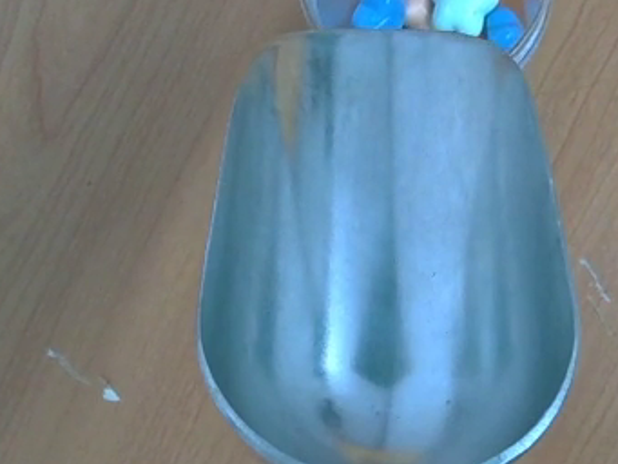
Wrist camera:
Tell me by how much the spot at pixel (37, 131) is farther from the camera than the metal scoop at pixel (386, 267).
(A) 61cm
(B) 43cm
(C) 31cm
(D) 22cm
D
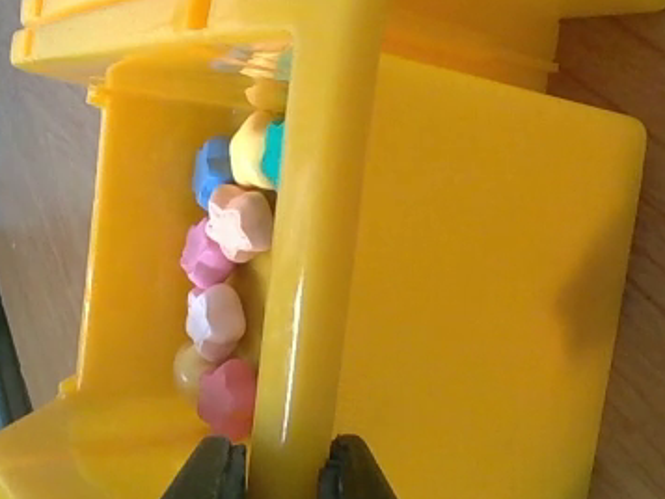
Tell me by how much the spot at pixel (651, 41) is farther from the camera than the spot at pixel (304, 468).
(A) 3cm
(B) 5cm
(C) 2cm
B
